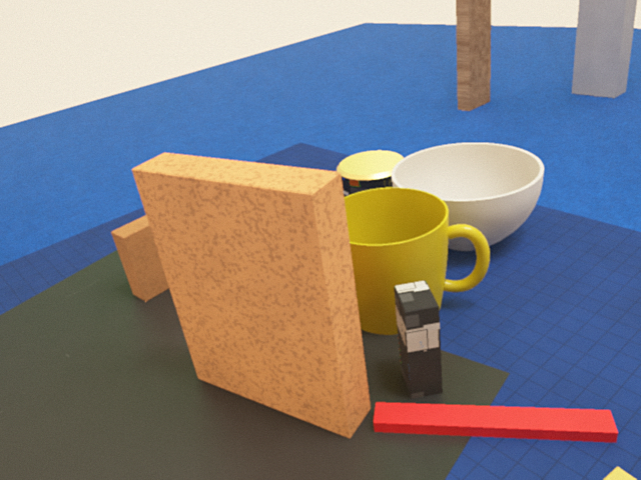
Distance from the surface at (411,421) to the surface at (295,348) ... 8.8 cm
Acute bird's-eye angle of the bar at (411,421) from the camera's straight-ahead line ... 76°
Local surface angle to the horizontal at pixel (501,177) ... 68°
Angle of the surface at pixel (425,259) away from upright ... 2°
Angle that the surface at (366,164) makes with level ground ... 0°
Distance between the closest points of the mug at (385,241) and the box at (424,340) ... 3.2 cm
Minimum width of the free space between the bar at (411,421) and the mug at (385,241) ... 7.8 cm
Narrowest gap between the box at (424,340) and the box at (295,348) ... 2.9 cm
